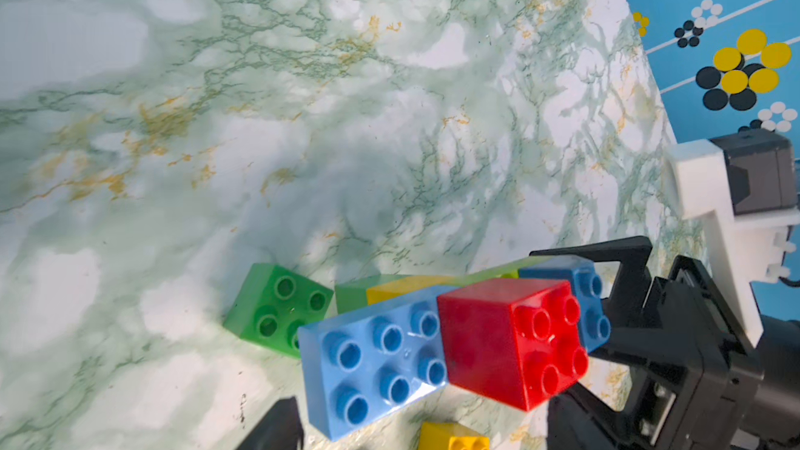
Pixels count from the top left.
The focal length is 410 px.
Which is nearer the left edge of the frame, the green brick located at column 281, row 301 or the yellow brick located at column 451, row 447?

the green brick

If the camera image is displayed rotated a half-turn, which side, left or right, would the green brick located at column 281, row 301 be on relative to the yellow brick located at column 451, row 447?

right

